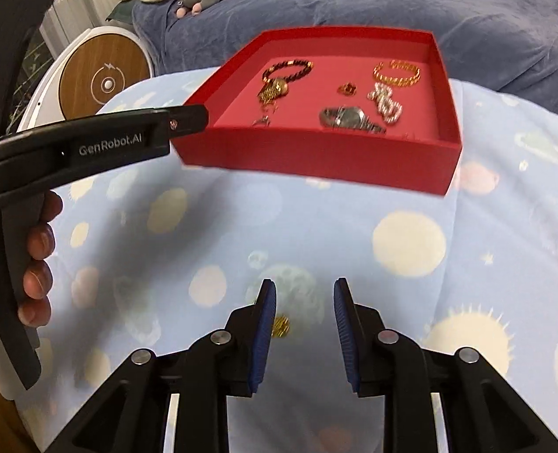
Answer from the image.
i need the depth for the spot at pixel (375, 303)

~147 millimetres

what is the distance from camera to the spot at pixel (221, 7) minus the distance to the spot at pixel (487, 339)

~641 millimetres

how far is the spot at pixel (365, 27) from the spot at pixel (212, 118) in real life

~230 millimetres

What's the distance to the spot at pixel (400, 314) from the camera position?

~139 millimetres

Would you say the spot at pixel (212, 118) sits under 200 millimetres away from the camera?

nope

